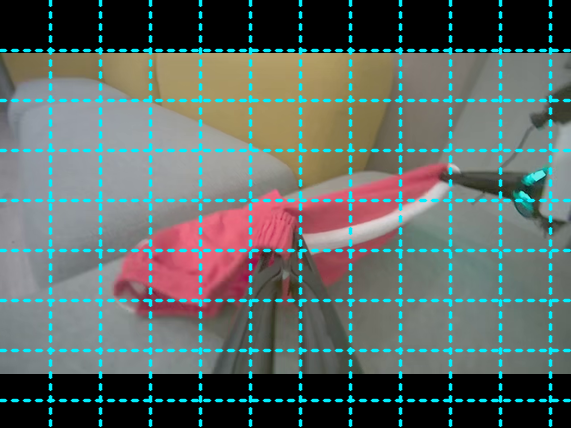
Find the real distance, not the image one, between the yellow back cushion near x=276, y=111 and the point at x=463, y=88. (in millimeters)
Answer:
Roughly 529 mm in a straight line.
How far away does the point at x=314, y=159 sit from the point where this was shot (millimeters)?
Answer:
Looks like 617 mm.
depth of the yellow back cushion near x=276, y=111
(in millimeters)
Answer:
That's 640 mm.
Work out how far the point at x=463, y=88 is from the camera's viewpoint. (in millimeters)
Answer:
Roughly 582 mm from the viewpoint.
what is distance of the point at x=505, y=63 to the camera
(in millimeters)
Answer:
About 655 mm from the camera.
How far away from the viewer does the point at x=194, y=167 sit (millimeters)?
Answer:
473 mm or so.
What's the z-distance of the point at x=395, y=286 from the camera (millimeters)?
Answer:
Close to 230 mm.
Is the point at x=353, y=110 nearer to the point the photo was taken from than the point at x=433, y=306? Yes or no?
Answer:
no
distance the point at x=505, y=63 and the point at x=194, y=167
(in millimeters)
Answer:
Approximately 1014 mm.
